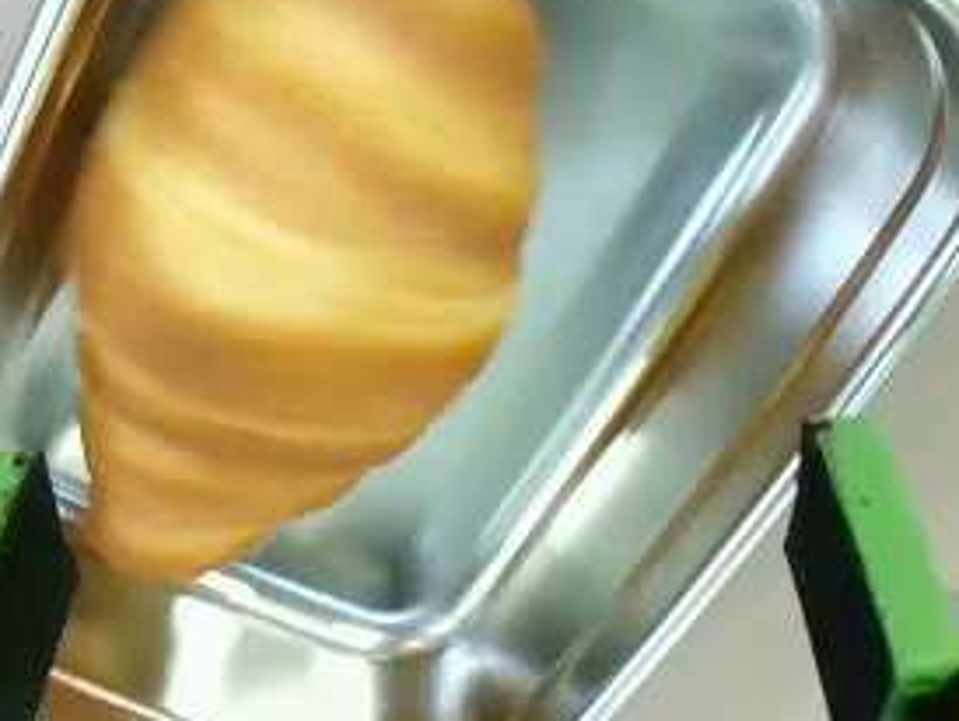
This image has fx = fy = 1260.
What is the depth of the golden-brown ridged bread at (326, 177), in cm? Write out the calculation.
True span: about 6.3 cm
Edges: (84, 169), (535, 185)
Span in the image = sqrt((535 - 84)^2 + (185 - 169)^2) = 451 px
Distance from the camera = focal length * true span / span in the image = 1260 * 6.3 / 451 = 17.6 cm
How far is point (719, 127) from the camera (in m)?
0.216
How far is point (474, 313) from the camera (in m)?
0.174
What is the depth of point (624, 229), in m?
0.224
